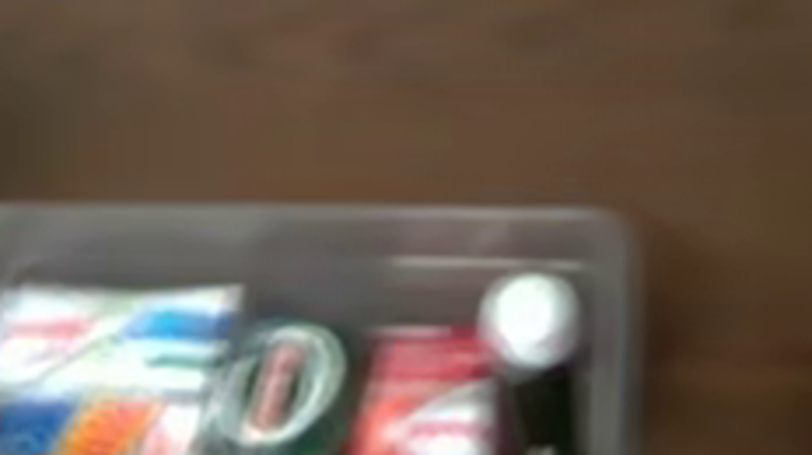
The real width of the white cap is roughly 3.6 centimetres.
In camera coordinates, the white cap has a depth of 42.2 centimetres.
